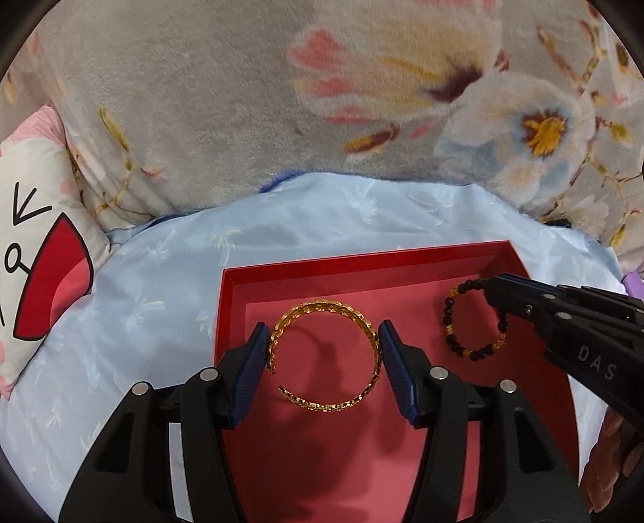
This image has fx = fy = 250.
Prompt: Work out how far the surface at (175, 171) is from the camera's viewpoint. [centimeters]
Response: It's about 24.2 cm away.

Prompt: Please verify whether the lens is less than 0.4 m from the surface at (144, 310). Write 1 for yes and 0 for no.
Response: 1

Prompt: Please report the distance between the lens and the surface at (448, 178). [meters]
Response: Roughly 0.243 m from the viewpoint.

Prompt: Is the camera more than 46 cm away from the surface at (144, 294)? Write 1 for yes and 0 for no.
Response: 0

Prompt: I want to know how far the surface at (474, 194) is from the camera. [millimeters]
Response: Roughly 225 mm.

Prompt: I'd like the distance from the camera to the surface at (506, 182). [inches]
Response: The surface at (506, 182) sits about 8.7 in away.

